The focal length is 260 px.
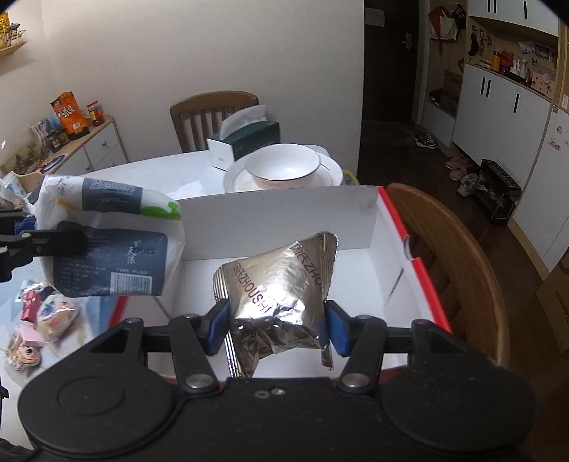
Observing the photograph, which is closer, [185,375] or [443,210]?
[185,375]

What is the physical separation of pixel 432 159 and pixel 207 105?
2001 millimetres

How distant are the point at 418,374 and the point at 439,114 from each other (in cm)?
290.2

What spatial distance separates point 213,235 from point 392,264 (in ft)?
0.745

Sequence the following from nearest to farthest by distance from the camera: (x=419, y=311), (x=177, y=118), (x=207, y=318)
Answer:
(x=207, y=318)
(x=419, y=311)
(x=177, y=118)

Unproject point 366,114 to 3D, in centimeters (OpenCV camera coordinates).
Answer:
(97.6, -142.1, 258.0)

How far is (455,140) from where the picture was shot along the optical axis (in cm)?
191.8

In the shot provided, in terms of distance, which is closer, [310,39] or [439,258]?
[439,258]

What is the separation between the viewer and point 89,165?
0.957m

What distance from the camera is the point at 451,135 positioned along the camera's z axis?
6.460 ft

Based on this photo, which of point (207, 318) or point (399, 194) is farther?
point (399, 194)

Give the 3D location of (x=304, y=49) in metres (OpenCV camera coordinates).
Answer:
(0.116, -0.862, 0.952)

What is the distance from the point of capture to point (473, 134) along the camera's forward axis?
5.290 ft

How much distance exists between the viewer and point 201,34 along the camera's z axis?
0.873m

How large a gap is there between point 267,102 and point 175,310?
1.118m

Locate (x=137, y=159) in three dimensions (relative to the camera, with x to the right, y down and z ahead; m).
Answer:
(-0.802, -0.477, 1.303)

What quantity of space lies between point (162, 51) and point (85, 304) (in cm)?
116.6

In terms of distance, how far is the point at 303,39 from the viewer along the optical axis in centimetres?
91.6

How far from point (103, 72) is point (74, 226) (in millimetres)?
1375

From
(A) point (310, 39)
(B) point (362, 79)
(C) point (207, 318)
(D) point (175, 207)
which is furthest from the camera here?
(B) point (362, 79)

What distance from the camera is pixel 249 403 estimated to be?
0.161ft

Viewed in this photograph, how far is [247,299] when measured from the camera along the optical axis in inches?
5.02

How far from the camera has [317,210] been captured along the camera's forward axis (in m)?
0.322
